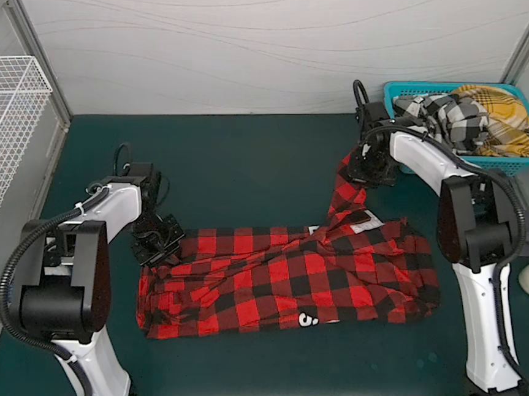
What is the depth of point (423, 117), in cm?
115.8
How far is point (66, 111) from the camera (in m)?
1.245
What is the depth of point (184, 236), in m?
0.854
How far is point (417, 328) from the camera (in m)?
0.872
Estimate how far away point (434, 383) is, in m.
0.821
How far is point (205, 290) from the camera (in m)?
0.901
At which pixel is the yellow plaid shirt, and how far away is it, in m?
(510, 132), 1.069 m
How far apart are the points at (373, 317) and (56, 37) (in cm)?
95.1
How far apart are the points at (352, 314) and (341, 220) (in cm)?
20.7
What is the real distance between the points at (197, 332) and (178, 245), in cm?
16.8
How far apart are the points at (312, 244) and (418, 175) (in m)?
0.292
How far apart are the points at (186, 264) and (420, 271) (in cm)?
48.4
